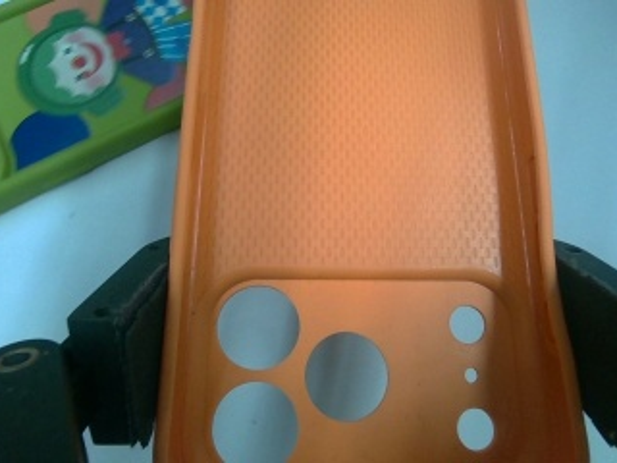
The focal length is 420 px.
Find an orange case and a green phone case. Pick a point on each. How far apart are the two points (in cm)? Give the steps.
Orange case: pixel (363, 201), depth ≈ 8.4 cm
Green phone case: pixel (49, 80), depth ≈ 16.0 cm
Offset in the image plane ≈ 12.5 cm
Depth offset = 16.0 − 8.4 = 7.6 cm
Total distance = √(offset in the image plane² + depth offset²) = √(12.5² + 7.6²) = 14.6 cm
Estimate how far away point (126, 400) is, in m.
0.063
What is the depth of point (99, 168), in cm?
16.5
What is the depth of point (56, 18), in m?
0.165
